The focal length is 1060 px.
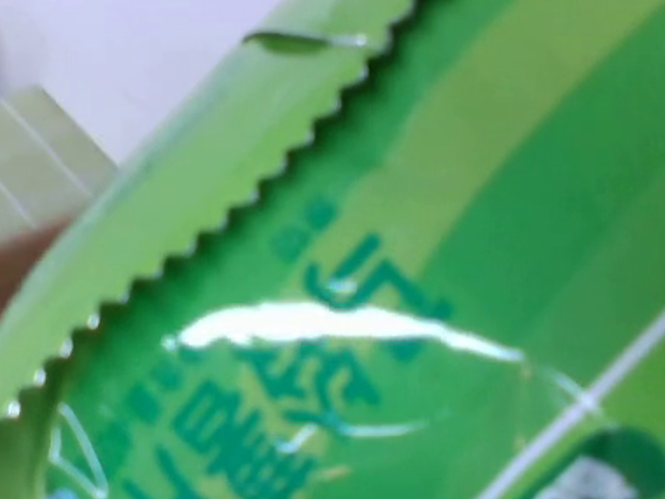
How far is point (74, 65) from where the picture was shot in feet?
1.99

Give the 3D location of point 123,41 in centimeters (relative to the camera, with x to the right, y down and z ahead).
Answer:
(-10.9, -10.8, 55.8)

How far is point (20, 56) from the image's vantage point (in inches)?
25.71

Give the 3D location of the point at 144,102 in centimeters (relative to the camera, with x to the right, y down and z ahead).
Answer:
(-10.0, -7.8, 56.8)

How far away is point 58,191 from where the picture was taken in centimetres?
59.7

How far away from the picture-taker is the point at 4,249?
0.40 meters

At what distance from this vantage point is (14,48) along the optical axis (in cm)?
65.3

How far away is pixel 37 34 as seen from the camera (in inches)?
24.52

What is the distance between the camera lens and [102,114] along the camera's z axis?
23.89 inches

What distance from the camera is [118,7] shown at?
548 millimetres

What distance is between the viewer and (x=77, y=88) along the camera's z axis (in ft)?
2.02

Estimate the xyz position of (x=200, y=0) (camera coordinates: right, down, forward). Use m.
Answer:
(-0.061, -0.113, 0.496)
